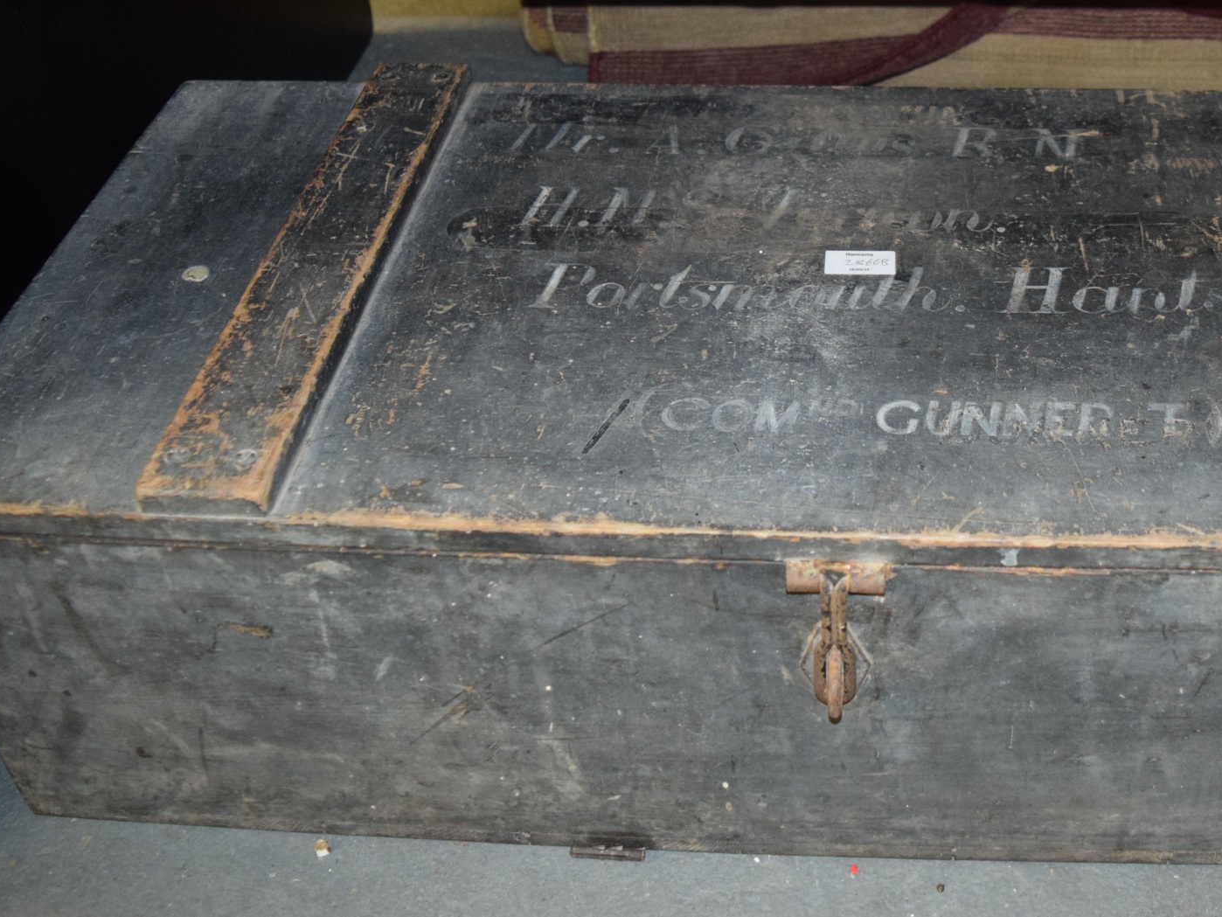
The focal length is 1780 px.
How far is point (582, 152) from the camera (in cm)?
112.8
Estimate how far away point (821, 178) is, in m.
1.11
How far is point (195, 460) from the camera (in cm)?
88.5
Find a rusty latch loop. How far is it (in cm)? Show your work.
Location: (836, 627)
Edges: (833, 720), (836, 562)
Apparent span = sqrt((836 - 833)^2 + (720 - 562)^2) = 158 px
True span ≈ 8.0 cm
Distance from the camera = focal length * true span / apparent span = 1780 * 8.0 / 158 = 90.1 cm
